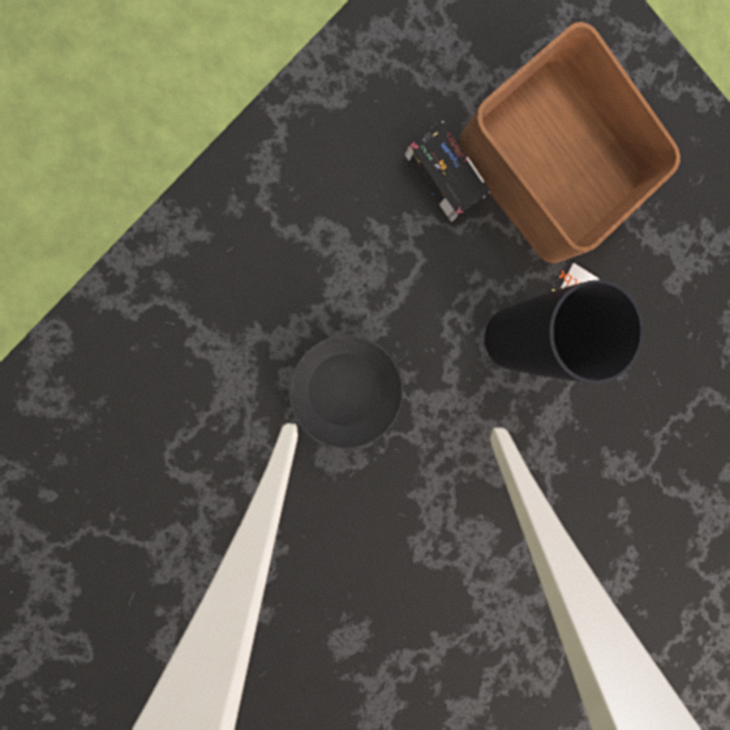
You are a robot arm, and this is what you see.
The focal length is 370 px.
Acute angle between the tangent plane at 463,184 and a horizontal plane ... 0°
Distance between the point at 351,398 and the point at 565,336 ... 0.226 m
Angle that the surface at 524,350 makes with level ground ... 88°
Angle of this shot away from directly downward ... 8°
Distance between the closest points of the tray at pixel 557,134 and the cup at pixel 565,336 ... 0.055 m
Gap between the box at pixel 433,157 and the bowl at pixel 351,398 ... 0.156 m
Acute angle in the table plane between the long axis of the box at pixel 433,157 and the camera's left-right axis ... 52°
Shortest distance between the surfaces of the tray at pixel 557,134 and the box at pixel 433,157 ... 0.006 m
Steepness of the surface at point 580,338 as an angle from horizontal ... 87°
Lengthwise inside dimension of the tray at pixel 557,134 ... 0.169 m
